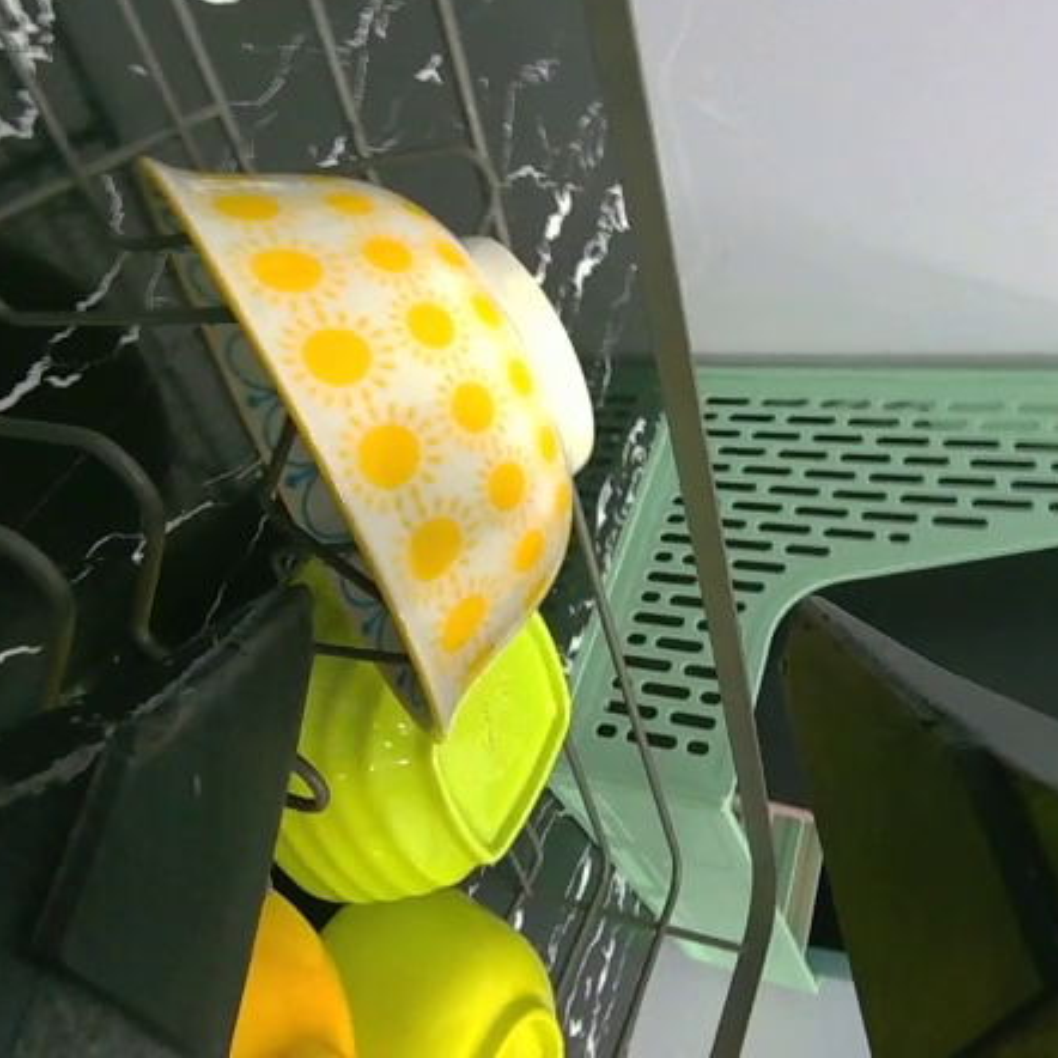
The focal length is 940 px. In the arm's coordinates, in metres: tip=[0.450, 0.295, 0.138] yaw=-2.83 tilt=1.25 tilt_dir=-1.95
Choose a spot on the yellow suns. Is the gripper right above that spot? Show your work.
Yellow suns: at (391, 412)
Where the gripper would land: (484, 610)
Error right in the picture ≈ -0.019 m
Error up in the picture ≈ 0.032 m
Picture right, in the arm's axes = (cos(yaw), sin(yaw)) = (cos(-2.83), sin(-2.83)) = (-0.952, -0.307)
Picture up, in the arm's axes = (-sin(yaw), cos(yaw)) = (0.307, -0.952)
Move = error right × picture right + error up × picture up = -0.019 × (-0.952, -0.307) + 0.032 × (0.307, -0.952) = (0.028, -0.025) m
Goal = tip + move = (0.450, 0.295) + (0.028, -0.025) = (0.478, 0.270) m
Distance to move = √(0.028² + (-0.025)²) = 0.038 m
Lined up (within 0.02 m)? 0.038 ≥ 0.02, so no
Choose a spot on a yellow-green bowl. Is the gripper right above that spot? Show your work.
Yellow-green bowl: at (439, 977)
Where the gripper would land: (484, 610)
Error right in the picture ≈ 0.070 m (measured in the arm's xy plane; from this camera angle, the point appears left of the landing spot)
Error up in the picture ≈ -0.115 m
Picture right, in the arm's axes = (cos(yaw), sin(yaw)) = (cos(-2.83), sin(-2.83)) = (-0.952, -0.307)
Picture up, in the arm's axes = (-sin(yaw), cos(yaw)) = (0.307, -0.952)
Move = error right × picture right + error up × picture up = 0.070 × (-0.952, -0.307) + (-0.115) × (0.307, -0.952) = (-0.102, 0.088) m
Goal = tip + move = (0.450, 0.295) + (-0.102, 0.088) = (0.348, 0.383) m
Distance to move = √((-0.102)² + 0.088²) = 0.135 m
Lined up (within 0.02 m)? 0.135 ≥ 0.02, so no
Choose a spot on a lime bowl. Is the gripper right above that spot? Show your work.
Lime bowl: at (427, 783)
Where the gripper would land: (484, 610)
Error right in the picture ≈ 0.052 m (measured in the arm's xy plane; from this camera angle, the point appears left of the landing spot)
Error up in the picture ≈ -0.054 m
Picture right, in the arm's axes = (cos(yaw), sin(yaw)) = (cos(-2.83), sin(-2.83)) = (-0.952, -0.307)
Picture up, in the arm's axes = (-sin(yaw), cos(yaw)) = (0.307, -0.952)
Move = error right × picture right + error up × picture up = 0.052 × (-0.952, -0.307) + (-0.054) × (0.307, -0.952) = (-0.066, 0.035) m
Goal = tip + move = (0.450, 0.295) + (-0.066, 0.035) = (0.384, 0.330) m
Distance to move = √((-0.066)² + 0.035²) = 0.075 m
Lined up (within 0.02 m)? 0.075 ≥ 0.02, so no
